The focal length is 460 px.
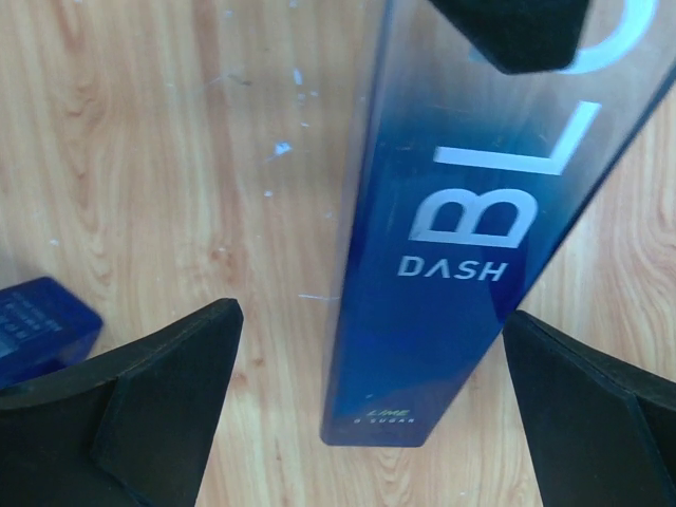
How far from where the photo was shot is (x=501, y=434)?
278mm

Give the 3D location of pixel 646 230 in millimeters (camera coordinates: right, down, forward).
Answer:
(162, -12, 226)

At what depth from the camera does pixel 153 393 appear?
0.095m

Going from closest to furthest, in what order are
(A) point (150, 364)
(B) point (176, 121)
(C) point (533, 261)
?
(A) point (150, 364), (C) point (533, 261), (B) point (176, 121)

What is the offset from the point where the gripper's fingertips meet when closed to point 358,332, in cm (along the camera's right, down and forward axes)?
(-0.4, 0.6, 0.0)

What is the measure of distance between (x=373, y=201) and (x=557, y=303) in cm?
18.9

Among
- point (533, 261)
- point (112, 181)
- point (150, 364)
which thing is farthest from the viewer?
point (112, 181)

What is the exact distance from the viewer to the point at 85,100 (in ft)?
1.010

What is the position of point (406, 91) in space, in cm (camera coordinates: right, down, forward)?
(1.3, -3.0, 8.4)

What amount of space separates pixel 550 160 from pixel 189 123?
0.248 metres

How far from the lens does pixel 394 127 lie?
90mm

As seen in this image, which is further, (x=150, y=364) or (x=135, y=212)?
(x=135, y=212)

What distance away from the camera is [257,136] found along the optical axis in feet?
0.914

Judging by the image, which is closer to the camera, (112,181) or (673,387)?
(673,387)

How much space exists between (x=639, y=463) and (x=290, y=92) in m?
0.245

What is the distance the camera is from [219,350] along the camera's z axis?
0.434 ft

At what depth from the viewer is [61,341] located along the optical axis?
31.5 cm

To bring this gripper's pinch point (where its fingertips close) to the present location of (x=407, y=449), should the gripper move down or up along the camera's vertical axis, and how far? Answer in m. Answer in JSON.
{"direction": "down", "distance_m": 0.111}

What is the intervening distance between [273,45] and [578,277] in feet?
0.706

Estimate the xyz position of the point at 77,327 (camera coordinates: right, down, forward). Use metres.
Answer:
(-0.180, 0.052, 0.329)

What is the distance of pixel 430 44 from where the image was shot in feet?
0.250

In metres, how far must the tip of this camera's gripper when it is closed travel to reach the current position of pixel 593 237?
0.156

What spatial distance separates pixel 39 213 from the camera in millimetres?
342

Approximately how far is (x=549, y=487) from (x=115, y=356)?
4.11 inches

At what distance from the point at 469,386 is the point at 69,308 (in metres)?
0.282

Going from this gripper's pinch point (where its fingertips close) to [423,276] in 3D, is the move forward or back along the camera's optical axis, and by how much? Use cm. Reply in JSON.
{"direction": "back", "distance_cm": 2.5}
